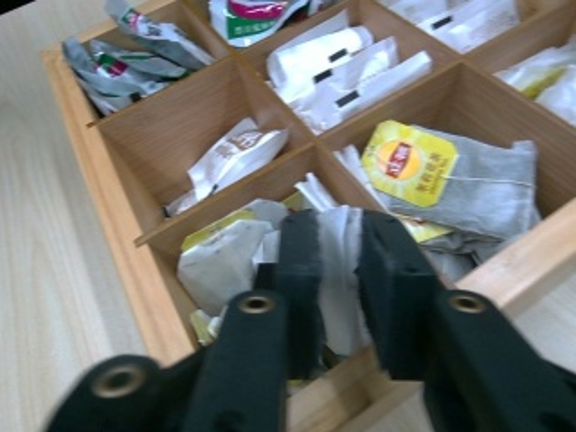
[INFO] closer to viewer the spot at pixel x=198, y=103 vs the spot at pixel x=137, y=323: spot at pixel x=137, y=323
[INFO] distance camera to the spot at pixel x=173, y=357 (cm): 10.0
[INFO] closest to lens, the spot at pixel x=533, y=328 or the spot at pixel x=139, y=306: spot at pixel x=139, y=306
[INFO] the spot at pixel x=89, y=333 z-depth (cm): 20.0
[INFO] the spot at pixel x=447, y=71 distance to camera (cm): 14.9
